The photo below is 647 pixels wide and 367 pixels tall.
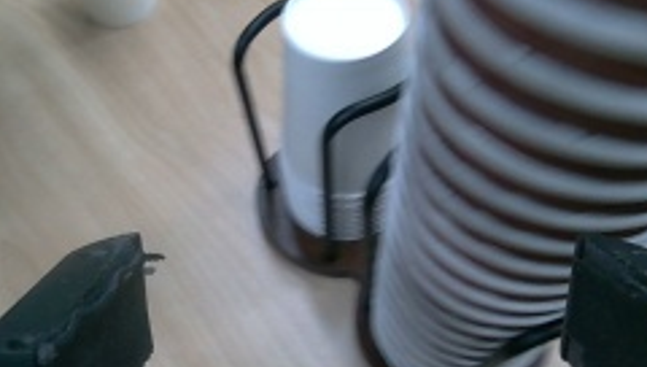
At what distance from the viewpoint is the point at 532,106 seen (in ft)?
0.44

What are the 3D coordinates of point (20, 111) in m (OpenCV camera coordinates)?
(-0.227, -0.053, 0.437)

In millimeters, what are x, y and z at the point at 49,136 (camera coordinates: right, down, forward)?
(-198, -34, 423)

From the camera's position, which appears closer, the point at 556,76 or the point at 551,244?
the point at 556,76

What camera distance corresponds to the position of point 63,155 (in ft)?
1.35

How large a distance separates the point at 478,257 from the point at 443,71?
6.5 cm

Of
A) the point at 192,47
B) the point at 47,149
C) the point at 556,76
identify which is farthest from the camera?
the point at 192,47

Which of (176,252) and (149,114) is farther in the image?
(149,114)

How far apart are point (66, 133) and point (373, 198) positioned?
251 millimetres

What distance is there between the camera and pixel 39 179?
401 millimetres

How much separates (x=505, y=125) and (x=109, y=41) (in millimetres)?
411

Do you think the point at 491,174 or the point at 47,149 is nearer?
the point at 491,174

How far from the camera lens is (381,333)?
0.29 metres

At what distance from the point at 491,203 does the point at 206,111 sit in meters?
0.30

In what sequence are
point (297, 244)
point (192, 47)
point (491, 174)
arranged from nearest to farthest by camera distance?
point (491, 174) → point (297, 244) → point (192, 47)

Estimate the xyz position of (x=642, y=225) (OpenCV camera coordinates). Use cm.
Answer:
(8.4, 1.1, 15.6)

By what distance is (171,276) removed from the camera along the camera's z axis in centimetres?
35.5

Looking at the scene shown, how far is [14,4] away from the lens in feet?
1.66

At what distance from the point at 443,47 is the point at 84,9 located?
42.1 cm

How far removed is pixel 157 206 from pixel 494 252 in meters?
0.26

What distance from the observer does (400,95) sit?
25.7 cm

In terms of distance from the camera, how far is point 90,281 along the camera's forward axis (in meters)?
0.08

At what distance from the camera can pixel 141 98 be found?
1.443 ft
